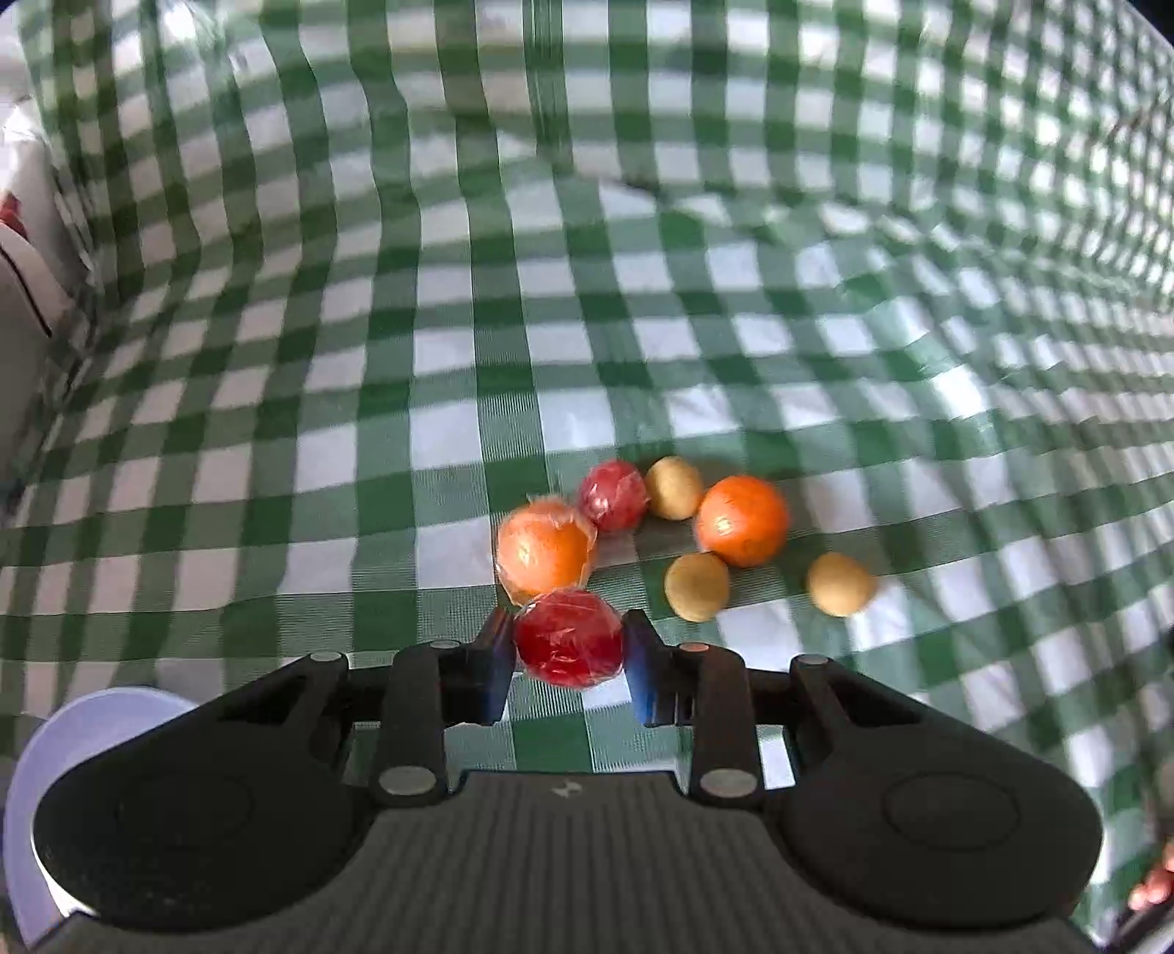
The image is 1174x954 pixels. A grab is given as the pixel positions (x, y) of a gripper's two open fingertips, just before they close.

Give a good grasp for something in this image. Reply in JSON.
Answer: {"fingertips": [[819, 632], [850, 550]]}

